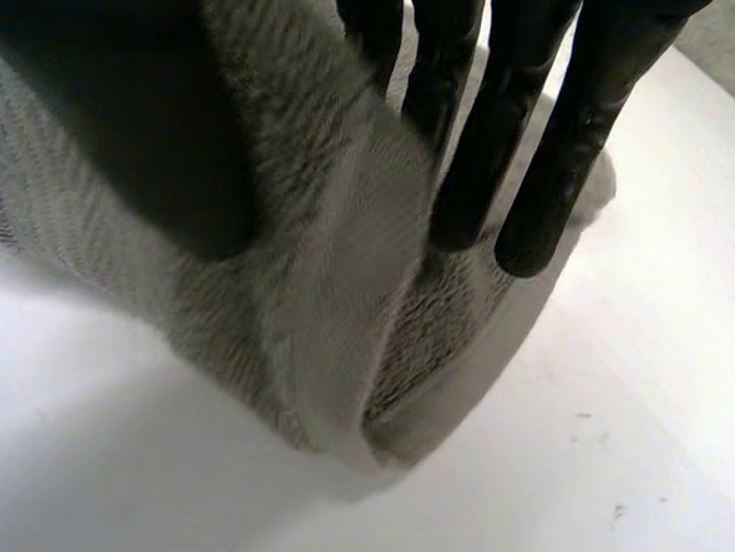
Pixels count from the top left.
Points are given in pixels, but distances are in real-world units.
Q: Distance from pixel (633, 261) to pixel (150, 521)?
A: 0.256 m
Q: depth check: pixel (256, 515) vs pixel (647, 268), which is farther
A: pixel (647, 268)
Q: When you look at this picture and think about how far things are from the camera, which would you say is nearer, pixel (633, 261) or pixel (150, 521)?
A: pixel (150, 521)
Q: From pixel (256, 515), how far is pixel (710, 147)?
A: 0.477 m
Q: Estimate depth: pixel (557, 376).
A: 0.197 m
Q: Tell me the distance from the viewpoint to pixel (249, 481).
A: 0.137 m
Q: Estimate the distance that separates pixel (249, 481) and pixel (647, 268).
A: 0.236 m
